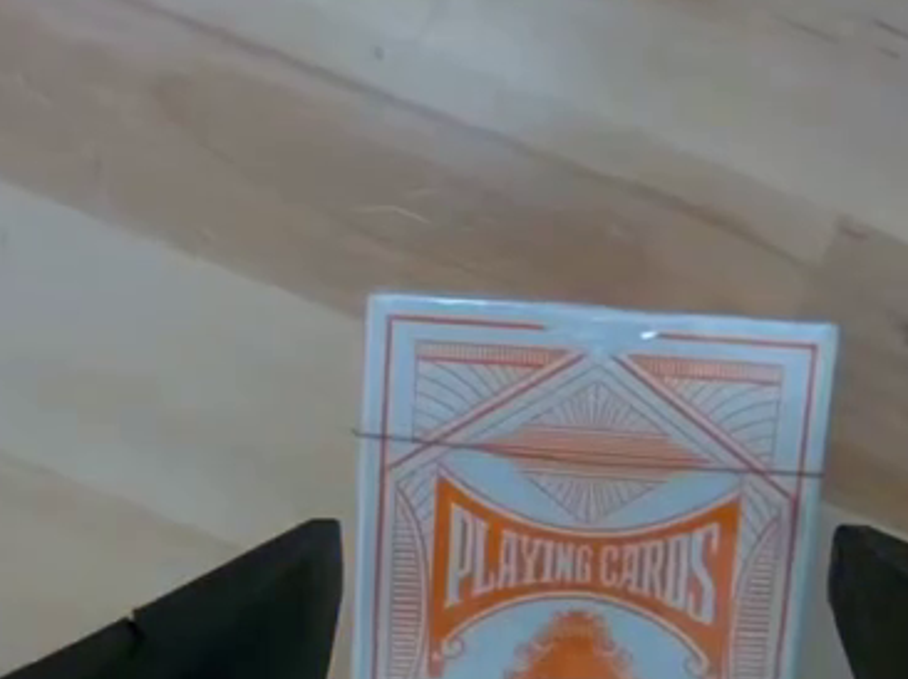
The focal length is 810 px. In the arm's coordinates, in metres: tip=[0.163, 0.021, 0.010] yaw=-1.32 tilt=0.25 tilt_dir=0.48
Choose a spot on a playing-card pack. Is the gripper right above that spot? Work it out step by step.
Playing-card pack: at (586, 464)
Spot straight below the gripper: (592, 550)
Gap right in the picture ≈ -0.001 m
Gap up in the picture ≈ 0.012 m
Picture right, in the arm's axes = (cos(yaw), sin(yaw)) = (cos(-1.32), sin(-1.32)) = (0.248, -0.969)
Picture up, in the arm's axes = (-sin(yaw), cos(yaw)) = (0.969, 0.248)
Move = gap right * picture right + gap up * picture up = -0.001 * (0.248, -0.969) + 0.012 * (0.969, 0.248) = (0.011, 0.004) m
Target = tip + move = (0.163, 0.021) + (0.011, 0.004) = (0.174, 0.025) m
Length of the move = sqrt(0.011^2 + 0.004^2) = 0.012 m
Lined up (within 0.02 m)? 0.012 < 0.02, so yes
